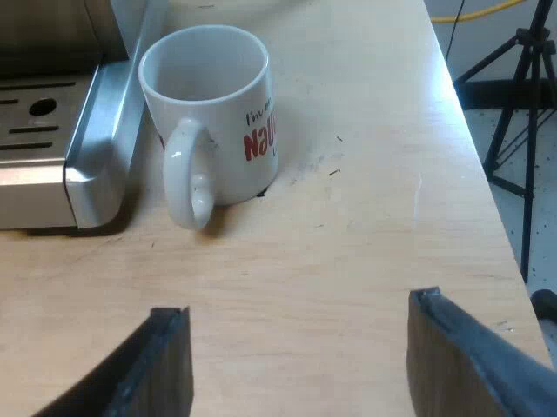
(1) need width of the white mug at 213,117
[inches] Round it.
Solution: Roughly 3 in.
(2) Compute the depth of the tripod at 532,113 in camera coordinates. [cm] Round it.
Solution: The tripod at 532,113 sits about 116 cm away.
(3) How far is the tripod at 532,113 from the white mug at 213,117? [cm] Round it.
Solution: About 104 cm.
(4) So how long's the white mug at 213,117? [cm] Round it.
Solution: Around 12 cm long.
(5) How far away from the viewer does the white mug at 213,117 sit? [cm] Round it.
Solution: Maybe 32 cm.
